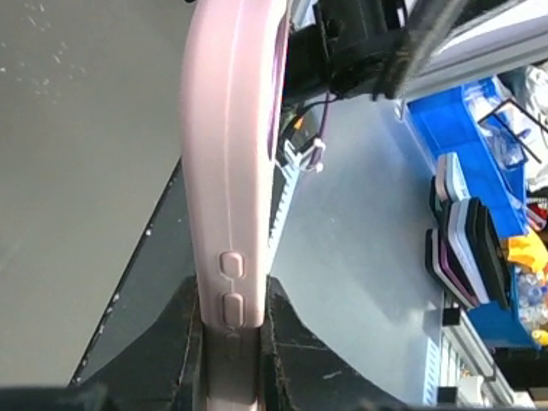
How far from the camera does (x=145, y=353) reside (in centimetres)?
9.1

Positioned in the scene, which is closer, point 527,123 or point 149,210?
point 149,210

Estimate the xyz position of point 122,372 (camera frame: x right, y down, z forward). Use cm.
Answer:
(-2.3, 2.5, 8.2)

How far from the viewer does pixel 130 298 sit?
0.356m

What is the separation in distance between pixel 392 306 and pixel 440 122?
1.094 ft

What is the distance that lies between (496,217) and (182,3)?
745 mm

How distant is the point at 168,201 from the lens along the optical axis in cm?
40.6

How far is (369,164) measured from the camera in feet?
2.426

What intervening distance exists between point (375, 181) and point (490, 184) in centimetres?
31.4

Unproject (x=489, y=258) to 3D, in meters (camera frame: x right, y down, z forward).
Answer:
(0.300, 0.074, 0.811)

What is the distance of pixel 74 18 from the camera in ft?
1.202

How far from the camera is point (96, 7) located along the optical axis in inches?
15.17

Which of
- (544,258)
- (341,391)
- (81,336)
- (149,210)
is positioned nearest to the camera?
(341,391)

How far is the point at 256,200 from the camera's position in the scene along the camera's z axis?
0.256ft

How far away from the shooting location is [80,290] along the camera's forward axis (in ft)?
1.069

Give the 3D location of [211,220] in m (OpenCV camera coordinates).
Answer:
(-0.009, 0.002, 0.082)

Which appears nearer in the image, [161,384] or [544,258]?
[161,384]

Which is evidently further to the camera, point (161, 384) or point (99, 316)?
point (99, 316)

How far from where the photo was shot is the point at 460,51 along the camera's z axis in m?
0.835

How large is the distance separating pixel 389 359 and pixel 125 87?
44.9cm

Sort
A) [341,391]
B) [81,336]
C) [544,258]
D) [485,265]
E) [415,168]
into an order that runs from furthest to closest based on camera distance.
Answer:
[544,258] > [415,168] > [485,265] > [81,336] > [341,391]

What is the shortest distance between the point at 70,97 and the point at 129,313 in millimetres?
142

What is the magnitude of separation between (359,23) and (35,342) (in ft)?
1.077
